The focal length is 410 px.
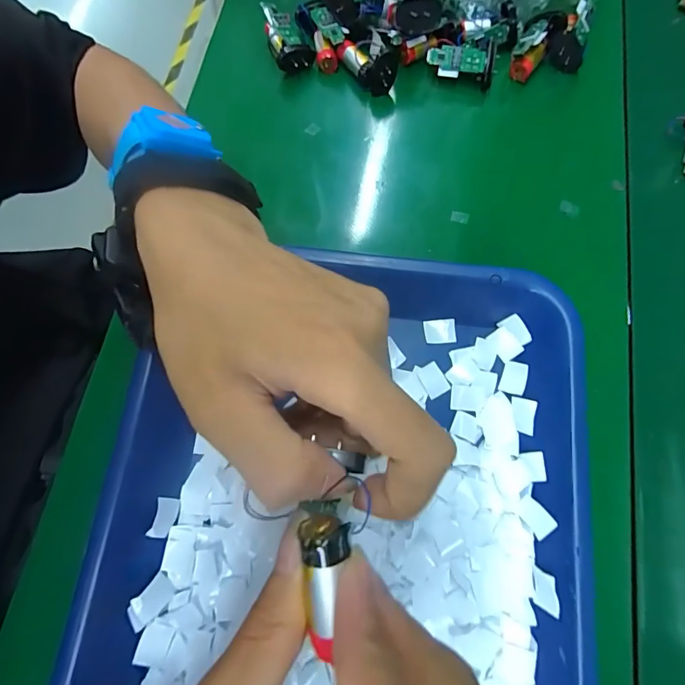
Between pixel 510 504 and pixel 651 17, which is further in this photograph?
pixel 651 17

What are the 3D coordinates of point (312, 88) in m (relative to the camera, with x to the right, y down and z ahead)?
(-0.024, -0.214, 0.335)

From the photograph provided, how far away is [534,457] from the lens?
0.23 m

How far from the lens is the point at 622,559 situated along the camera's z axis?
1.645ft

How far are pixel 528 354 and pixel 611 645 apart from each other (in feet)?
1.45

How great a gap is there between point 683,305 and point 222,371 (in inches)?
26.04

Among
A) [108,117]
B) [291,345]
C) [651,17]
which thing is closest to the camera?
[291,345]

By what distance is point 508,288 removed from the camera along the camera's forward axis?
0.24m

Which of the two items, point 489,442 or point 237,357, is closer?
point 237,357

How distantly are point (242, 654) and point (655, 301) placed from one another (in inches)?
26.58

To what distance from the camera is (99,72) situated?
26.9 centimetres

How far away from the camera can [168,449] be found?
0.840 feet

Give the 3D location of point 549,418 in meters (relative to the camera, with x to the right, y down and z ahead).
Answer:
(0.119, 0.043, 0.232)

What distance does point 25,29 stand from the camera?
0.802 ft

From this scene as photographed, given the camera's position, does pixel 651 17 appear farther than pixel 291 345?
Yes

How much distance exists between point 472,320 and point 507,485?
0.10 m

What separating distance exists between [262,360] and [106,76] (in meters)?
0.26

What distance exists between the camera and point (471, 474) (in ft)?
0.80

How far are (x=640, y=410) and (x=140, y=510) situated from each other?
22.46 inches

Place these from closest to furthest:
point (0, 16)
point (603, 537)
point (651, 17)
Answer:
1. point (0, 16)
2. point (651, 17)
3. point (603, 537)

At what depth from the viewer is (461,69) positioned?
11.68 inches

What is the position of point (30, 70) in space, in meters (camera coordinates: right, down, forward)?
(-0.184, -0.162, 0.248)

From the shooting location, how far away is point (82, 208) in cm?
45.9
